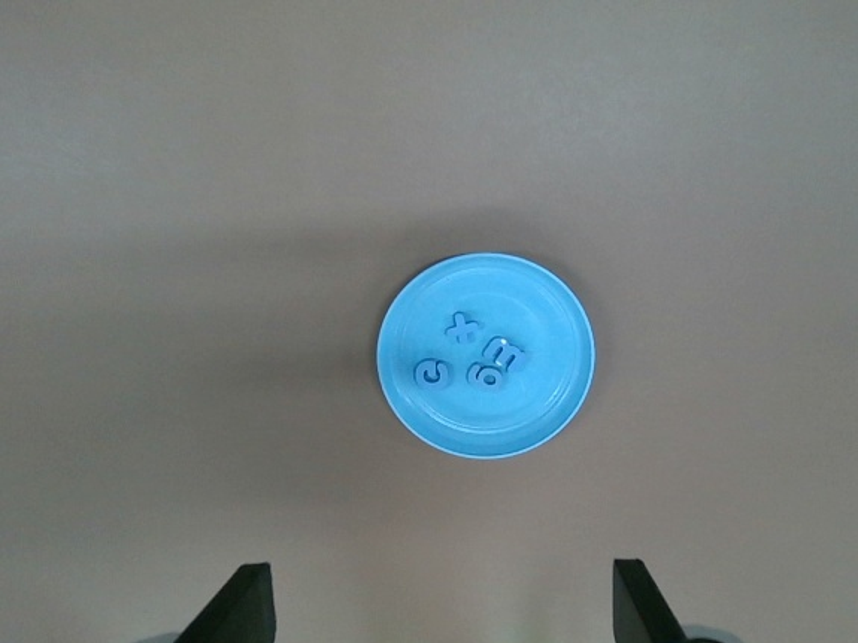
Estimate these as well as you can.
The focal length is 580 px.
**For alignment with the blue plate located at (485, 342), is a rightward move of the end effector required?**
yes

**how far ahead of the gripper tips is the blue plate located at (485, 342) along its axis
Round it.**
roughly 38 cm

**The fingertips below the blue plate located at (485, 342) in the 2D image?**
yes

